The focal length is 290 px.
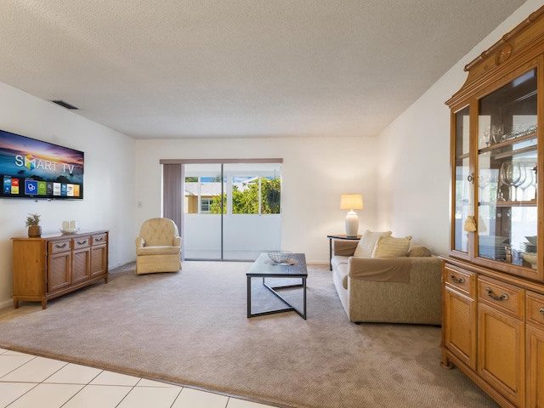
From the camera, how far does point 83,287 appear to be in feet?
13.8

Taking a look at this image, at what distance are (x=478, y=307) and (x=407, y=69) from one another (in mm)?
2316

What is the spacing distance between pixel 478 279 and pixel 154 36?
9.59 ft

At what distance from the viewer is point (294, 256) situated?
405cm

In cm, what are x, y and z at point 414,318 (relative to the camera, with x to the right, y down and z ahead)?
(138, 111, 283)

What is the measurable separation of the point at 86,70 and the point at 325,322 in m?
3.51

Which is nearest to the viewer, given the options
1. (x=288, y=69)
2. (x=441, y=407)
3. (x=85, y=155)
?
(x=441, y=407)

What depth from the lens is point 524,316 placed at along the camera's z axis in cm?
144

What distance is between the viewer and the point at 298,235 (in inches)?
235

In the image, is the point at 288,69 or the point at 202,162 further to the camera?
the point at 202,162

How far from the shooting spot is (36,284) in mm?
3312

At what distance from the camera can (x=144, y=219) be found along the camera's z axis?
621 cm

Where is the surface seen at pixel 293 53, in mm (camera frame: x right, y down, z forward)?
(196, -1355, 2643)

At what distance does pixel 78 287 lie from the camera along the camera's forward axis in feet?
12.5

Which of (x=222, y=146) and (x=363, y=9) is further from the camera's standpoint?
(x=222, y=146)

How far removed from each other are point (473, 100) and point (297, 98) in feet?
7.21

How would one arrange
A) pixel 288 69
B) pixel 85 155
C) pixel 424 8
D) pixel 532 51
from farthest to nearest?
pixel 85 155
pixel 288 69
pixel 424 8
pixel 532 51

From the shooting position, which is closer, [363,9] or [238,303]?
[363,9]

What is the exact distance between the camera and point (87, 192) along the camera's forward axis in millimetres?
4734

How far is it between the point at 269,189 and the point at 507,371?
6675mm

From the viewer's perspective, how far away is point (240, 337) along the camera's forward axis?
2.61 metres

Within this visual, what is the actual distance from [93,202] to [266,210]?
4.16m

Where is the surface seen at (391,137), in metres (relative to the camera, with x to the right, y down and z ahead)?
(1.99, -1.11, 4.87)
